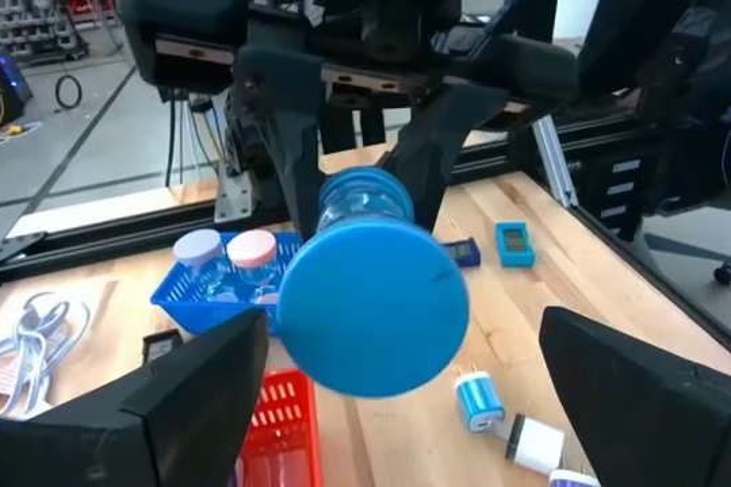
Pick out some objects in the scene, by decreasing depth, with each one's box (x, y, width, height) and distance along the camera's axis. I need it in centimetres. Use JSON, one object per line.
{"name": "dark blue digital device", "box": [495, 222, 40, 44], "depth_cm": 49.4}
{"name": "dark blue digital device", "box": [443, 238, 38, 30], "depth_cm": 49.2}
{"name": "blue plastic basket", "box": [150, 233, 149, 101], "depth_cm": 43.9}
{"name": "red plastic basket", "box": [241, 369, 81, 118], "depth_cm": 34.4}

